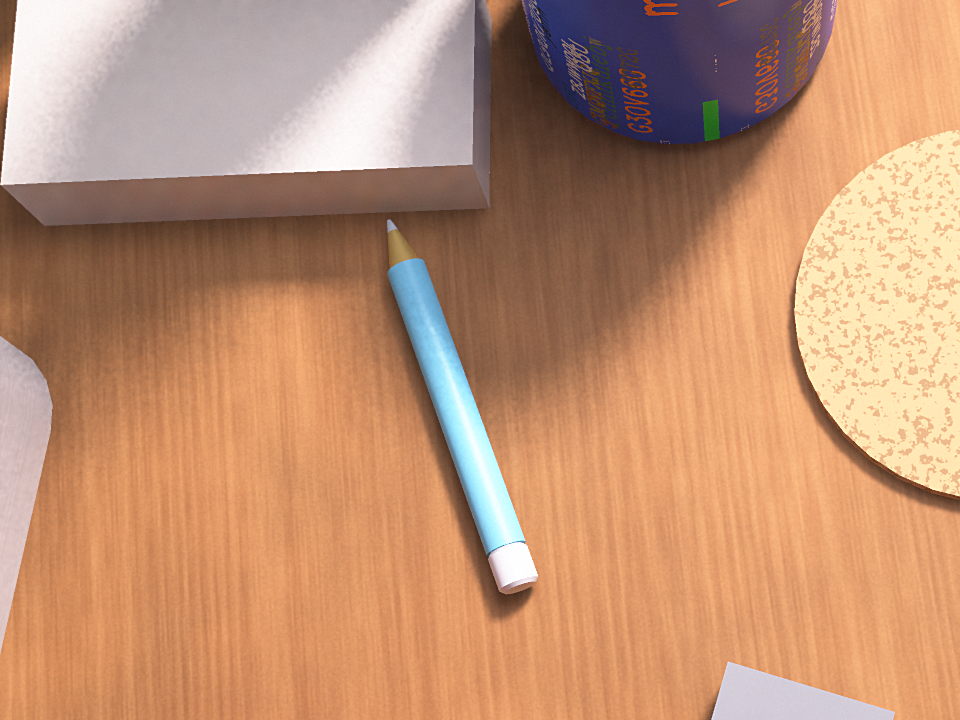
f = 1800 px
The distance between the lens and the block at (247, 108) is 44.7cm.
The distance from the camera to the spot at pixel (193, 217) is 47.2cm.
The pen at (459, 418) sits 43.8cm from the camera.
Along the camera's viewing axis, the spot at pixel (954, 80) is 45.4cm out.
The camera is separated from the spot at pixel (683, 451) by 43.8cm.
The camera is separated from the spot at pixel (85, 208) by 46.7cm.
From the look of it, the spot at pixel (441, 102) is 44.0cm from the camera.
The spot at pixel (488, 330) sits 45.3cm from the camera.
